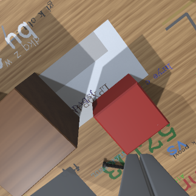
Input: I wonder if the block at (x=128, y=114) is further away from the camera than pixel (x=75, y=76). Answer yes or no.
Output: No
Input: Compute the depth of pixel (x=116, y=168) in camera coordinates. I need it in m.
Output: It's roughly 0.204m from the lens.
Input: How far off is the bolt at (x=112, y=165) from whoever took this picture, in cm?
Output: It's roughly 19.9cm from the lens.
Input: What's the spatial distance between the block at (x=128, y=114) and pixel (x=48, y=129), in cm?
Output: 5.0cm or so.
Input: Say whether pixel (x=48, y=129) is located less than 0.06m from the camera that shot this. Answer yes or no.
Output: No
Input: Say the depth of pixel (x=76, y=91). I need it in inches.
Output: About 7.3in from the camera.
